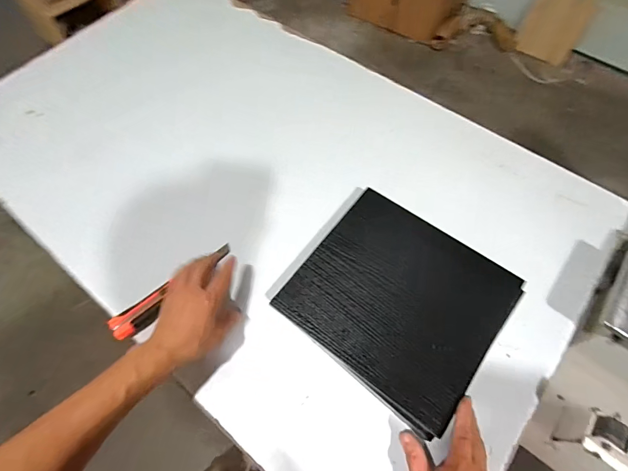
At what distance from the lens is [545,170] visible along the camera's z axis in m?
0.638

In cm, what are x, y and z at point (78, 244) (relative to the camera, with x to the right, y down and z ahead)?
(-40.9, 1.6, 62.4)

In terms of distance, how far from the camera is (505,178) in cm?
66.6

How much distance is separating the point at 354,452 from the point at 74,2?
2313mm

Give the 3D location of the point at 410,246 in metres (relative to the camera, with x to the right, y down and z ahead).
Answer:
(0.144, 0.017, 0.538)

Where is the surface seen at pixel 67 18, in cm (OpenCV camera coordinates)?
(-121.1, -106.7, 176.9)

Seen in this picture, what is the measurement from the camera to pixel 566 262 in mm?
590

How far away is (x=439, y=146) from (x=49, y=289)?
1717 millimetres

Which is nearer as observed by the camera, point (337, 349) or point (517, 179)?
point (337, 349)

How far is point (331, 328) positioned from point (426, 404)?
0.150m

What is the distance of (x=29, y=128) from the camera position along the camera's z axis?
699mm

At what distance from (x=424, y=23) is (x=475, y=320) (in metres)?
2.564

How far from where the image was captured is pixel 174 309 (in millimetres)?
470

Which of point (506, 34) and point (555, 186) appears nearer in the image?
point (555, 186)

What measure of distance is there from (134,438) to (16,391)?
575 millimetres

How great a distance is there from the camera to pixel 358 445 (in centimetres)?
47.8

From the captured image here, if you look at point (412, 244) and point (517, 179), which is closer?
point (412, 244)

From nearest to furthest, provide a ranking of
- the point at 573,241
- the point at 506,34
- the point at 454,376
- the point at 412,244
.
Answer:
the point at 454,376 → the point at 412,244 → the point at 573,241 → the point at 506,34

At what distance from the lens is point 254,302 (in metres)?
0.576

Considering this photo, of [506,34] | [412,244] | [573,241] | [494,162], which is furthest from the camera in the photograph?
[506,34]

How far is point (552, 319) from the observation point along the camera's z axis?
0.540 m

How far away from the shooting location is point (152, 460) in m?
1.250

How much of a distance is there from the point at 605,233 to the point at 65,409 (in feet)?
2.616
